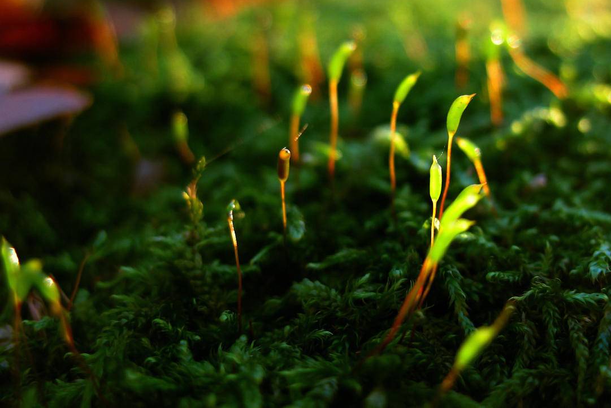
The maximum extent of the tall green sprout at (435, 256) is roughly 0.02 m.
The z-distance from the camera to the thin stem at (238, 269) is 0.06 m.
